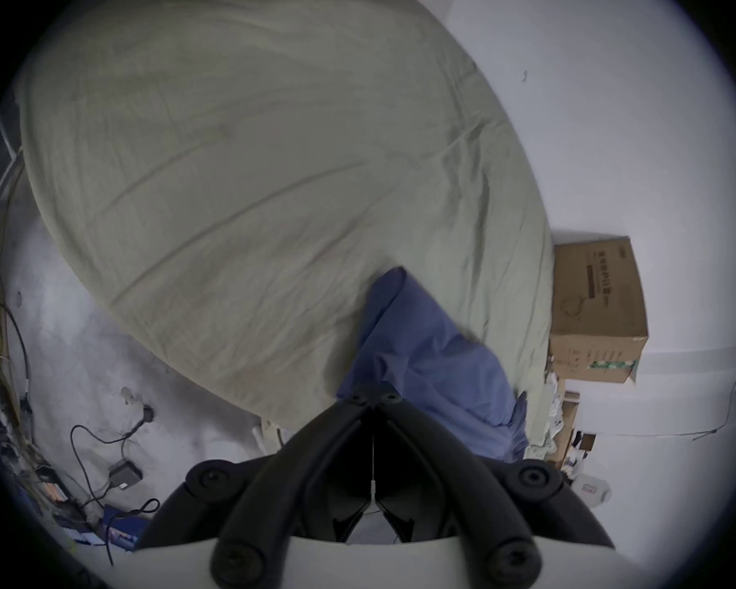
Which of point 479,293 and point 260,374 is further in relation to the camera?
point 479,293

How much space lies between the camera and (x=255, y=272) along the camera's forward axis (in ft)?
0.41

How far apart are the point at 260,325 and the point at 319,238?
0.227ft

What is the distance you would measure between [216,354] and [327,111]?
20.3 cm

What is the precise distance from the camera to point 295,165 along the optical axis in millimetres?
142

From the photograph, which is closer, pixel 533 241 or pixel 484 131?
pixel 484 131

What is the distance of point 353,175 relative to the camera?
0.568ft

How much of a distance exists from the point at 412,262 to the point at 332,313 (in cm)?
9.5

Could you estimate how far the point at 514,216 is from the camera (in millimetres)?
456

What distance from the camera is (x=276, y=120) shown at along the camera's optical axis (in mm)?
131

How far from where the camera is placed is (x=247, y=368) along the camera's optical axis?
122 mm

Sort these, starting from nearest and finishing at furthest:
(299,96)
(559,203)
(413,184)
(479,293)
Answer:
1. (299,96)
2. (413,184)
3. (479,293)
4. (559,203)

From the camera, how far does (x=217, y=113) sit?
10.4 centimetres

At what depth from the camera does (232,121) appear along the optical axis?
112 mm

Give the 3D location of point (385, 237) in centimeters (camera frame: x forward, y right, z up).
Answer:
(19.3, 1.5, 4.8)

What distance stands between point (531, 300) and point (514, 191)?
0.29 meters

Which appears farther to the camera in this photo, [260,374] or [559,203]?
[559,203]

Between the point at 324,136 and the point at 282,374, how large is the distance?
179 mm

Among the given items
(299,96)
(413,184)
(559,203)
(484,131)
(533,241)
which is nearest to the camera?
(299,96)

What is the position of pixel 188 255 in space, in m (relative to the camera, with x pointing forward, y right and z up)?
(0.102, -0.099, 0.021)

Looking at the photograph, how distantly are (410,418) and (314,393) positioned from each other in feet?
0.31

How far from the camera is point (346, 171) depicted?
16.9cm

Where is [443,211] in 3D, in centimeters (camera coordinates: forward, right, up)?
(25.3, 8.8, 9.7)
